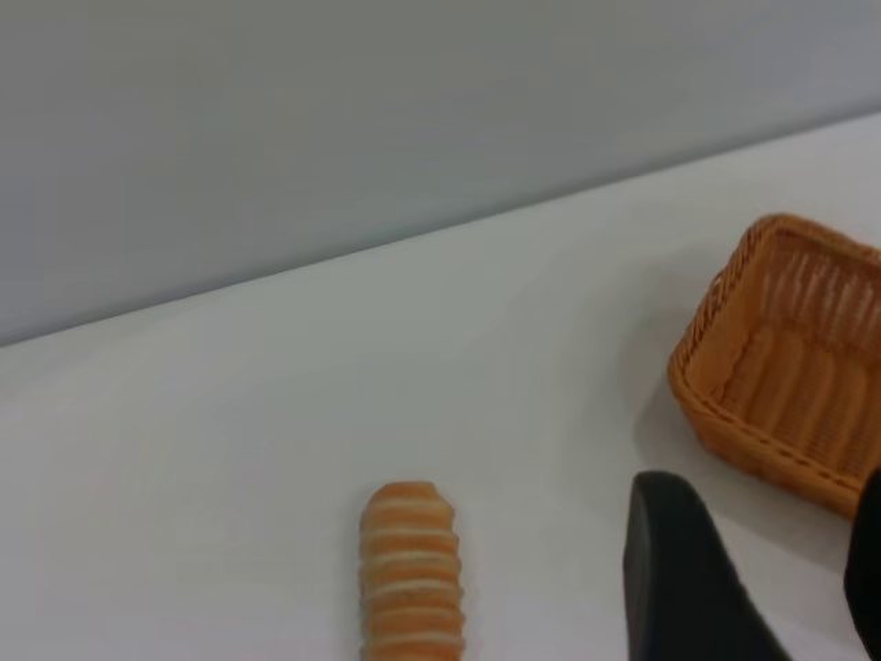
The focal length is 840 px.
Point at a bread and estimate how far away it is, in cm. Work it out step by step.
Location: (410, 579)
Endpoints: (358, 573), (461, 570)
Apparent span = √((461 − 358)² + (573 − 570)²) = 103 px
Physical span ≈ 6.5 cm
Depth = focal length × physical span ÷ apparent span = 840 × 6.5 ÷ 103 = 53.0 cm
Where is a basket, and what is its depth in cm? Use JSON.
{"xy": [792, 386], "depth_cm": 62.9}
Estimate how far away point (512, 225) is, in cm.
77.3
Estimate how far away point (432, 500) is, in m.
0.553
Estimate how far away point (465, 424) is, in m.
0.631
